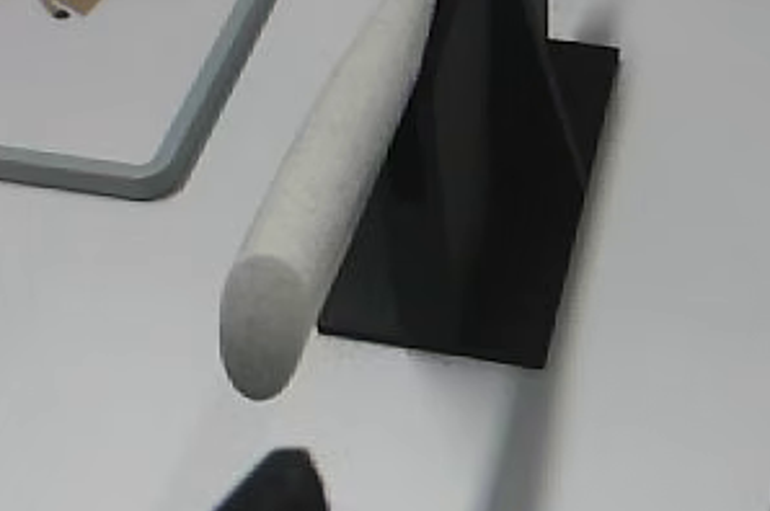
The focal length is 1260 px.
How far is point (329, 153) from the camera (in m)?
0.28
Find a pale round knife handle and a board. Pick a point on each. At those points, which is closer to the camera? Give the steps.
Pale round knife handle: pixel (295, 246), depth: about 25.8 cm
Board: pixel (50, 27), depth: about 51.3 cm
Depths: 25.8 < 51.3
Answer: pale round knife handle
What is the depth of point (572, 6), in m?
0.53
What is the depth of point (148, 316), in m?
0.43
